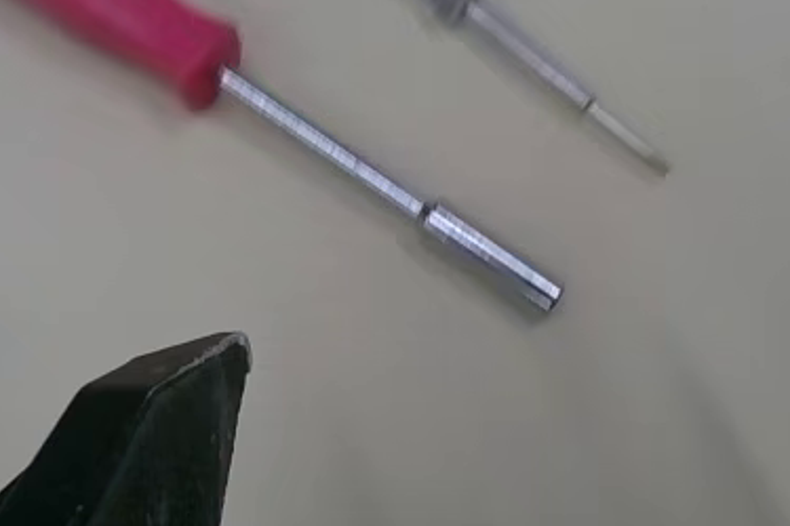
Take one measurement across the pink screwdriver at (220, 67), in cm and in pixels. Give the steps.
Real span ≈ 1.8 cm
Endpoints: (194, 106), (239, 40)
Span in the image = sqrt((239 - 194)^2 + (106 - 40)^2) = 80 px
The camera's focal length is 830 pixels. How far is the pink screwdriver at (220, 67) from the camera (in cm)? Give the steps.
Distance from the camera = focal length * real span / span in the image = 830 * 1.8 / 80 = 18.7 cm
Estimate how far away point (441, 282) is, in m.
0.183
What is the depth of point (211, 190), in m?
0.183
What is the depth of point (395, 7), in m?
0.207
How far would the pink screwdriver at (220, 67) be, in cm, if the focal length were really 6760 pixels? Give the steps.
Distance from the camera = focal length * real span / span in the image = 6760 * 1.8 / 80 = 152.1 cm
